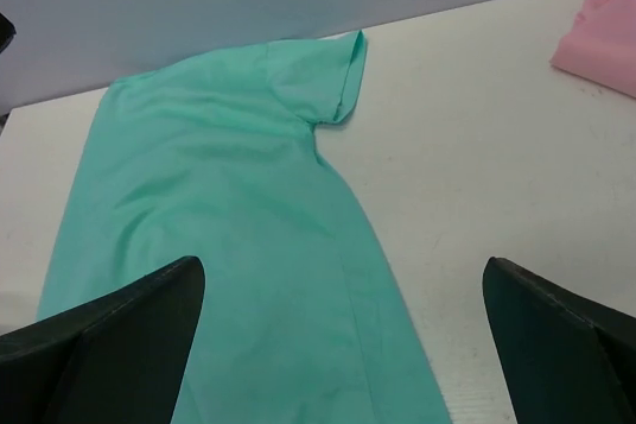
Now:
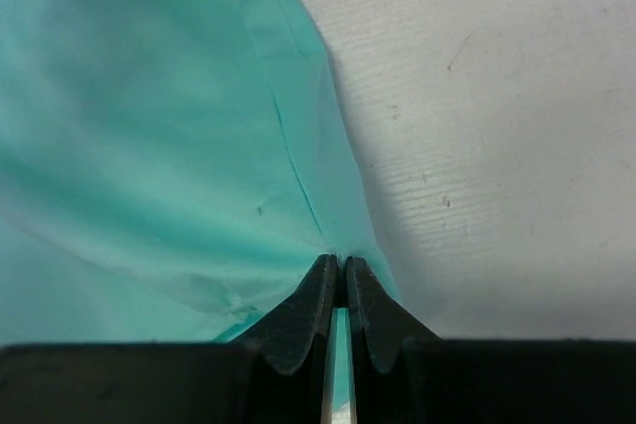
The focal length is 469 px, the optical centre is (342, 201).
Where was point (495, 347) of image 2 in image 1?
on the gripper
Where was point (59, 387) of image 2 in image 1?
on the gripper
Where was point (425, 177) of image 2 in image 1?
[496, 398]
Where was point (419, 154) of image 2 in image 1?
[492, 382]
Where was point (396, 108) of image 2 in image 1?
[479, 350]
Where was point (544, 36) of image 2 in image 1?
hidden
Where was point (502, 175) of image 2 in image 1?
hidden
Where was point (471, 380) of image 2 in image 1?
on the gripper
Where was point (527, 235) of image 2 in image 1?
out of view
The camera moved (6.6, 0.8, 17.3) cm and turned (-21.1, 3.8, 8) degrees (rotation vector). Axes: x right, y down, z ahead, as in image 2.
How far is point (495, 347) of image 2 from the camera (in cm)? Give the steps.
Match in image 1: it moves with the camera, so can't triangulate
Estimated depth ~ 3.3 cm
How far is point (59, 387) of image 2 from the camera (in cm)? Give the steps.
Match in image 1: it moves with the camera, so can't triangulate
Estimated depth ~ 3.1 cm
